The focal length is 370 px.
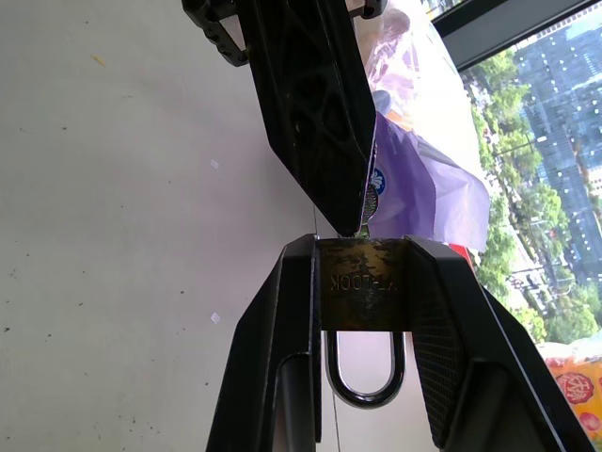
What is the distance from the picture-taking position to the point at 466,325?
0.06m

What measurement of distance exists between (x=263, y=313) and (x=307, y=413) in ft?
0.06

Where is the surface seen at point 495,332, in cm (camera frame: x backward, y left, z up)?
(-6.1, -3.3, -1.8)

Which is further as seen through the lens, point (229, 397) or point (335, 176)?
point (335, 176)

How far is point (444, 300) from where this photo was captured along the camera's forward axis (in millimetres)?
66

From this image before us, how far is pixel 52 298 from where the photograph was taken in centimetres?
14.2

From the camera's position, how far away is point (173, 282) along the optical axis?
185 millimetres

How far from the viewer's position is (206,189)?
219 millimetres

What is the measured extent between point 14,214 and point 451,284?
0.16 m

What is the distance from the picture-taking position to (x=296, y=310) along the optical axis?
0.07m

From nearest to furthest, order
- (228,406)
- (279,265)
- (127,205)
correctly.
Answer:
(228,406)
(279,265)
(127,205)

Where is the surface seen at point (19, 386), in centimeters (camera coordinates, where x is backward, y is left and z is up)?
(-12.6, 9.5, -5.5)

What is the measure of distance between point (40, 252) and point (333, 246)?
0.12 m

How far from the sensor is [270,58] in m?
0.09

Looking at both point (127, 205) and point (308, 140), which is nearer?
point (308, 140)

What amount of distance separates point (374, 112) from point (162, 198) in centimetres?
13.7

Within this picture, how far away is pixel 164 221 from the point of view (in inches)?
7.52

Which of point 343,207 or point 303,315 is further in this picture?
point 343,207

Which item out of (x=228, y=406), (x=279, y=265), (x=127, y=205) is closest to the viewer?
(x=228, y=406)

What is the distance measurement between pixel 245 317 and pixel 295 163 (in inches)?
1.98

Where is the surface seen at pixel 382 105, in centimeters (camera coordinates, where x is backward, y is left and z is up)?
(-28.4, -6.6, 9.3)

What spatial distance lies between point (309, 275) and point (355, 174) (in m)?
0.04

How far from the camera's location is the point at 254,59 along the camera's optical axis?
3.84 inches
